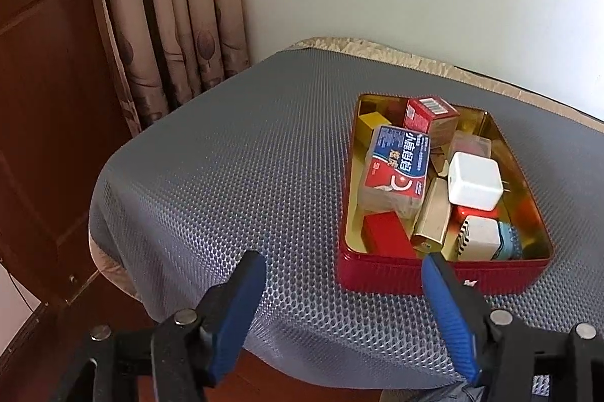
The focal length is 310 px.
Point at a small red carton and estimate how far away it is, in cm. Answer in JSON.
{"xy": [431, 115], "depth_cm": 32.9}
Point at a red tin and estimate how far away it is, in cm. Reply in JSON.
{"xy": [394, 275], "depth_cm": 22.2}
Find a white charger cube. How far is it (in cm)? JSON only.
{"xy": [473, 180], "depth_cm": 27.5}
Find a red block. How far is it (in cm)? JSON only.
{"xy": [386, 235], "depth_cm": 26.2}
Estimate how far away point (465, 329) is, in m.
0.072
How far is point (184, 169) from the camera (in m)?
0.350
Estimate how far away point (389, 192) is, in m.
0.277
